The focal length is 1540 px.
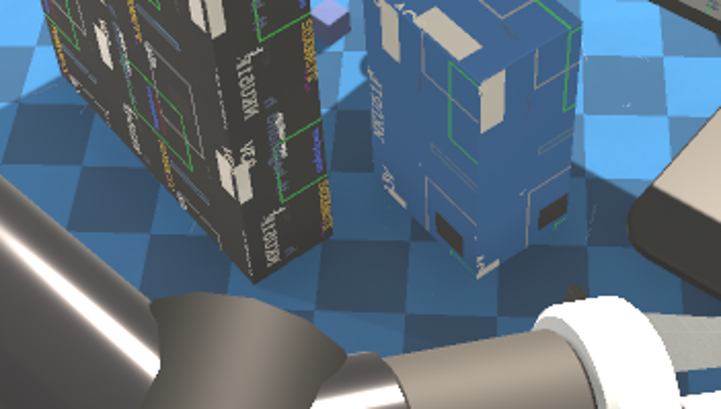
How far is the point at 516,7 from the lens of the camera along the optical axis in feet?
2.480

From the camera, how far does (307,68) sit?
2.500ft

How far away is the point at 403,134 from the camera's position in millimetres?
830

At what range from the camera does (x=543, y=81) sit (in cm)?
76.0

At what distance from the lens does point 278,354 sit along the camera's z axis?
0.558 meters

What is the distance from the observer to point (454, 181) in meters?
0.805

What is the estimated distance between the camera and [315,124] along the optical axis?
795 mm

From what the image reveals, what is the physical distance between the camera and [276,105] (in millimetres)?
765

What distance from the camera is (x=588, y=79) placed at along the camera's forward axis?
939 millimetres
